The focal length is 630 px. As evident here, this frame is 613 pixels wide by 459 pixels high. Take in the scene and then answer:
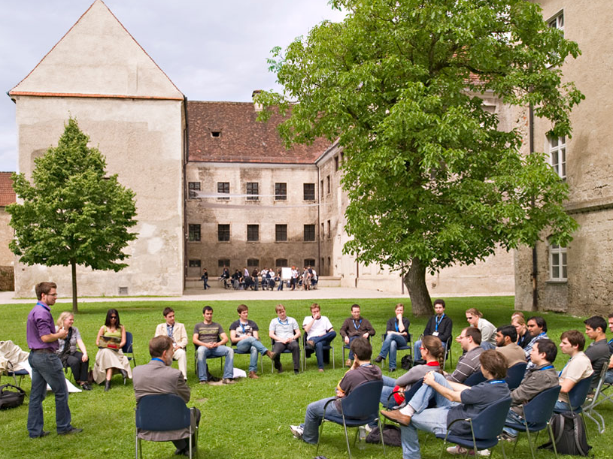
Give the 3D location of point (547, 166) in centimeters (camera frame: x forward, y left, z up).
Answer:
(1828, -702, 184)

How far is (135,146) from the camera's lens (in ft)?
116

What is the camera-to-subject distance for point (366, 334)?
451 inches

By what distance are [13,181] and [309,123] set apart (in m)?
13.1

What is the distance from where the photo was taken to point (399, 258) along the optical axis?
1831 centimetres

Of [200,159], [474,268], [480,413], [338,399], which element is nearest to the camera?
[480,413]

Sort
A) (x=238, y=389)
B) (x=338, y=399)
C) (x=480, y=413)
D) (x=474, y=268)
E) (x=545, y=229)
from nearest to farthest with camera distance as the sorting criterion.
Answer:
(x=480, y=413), (x=338, y=399), (x=238, y=389), (x=545, y=229), (x=474, y=268)

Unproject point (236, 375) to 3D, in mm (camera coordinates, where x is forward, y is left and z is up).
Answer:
(10883, 1215, -2533)

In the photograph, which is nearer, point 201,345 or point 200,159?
point 201,345

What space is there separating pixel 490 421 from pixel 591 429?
2632 mm

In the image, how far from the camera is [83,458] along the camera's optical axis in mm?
6710

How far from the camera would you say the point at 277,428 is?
7790 millimetres

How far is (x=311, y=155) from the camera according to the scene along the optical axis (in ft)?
173

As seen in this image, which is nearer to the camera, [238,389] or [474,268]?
[238,389]

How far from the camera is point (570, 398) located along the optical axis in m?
6.93

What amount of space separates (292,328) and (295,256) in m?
39.7

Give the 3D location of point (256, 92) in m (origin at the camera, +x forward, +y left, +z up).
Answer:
(56.15, 4.46, 12.35)

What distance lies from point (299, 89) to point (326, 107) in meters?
1.50

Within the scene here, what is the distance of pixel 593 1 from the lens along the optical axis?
18994 millimetres

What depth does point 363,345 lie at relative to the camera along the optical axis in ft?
21.8

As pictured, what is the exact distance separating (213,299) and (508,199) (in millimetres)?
17369

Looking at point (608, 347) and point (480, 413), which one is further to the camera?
point (608, 347)

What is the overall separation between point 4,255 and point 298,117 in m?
40.7
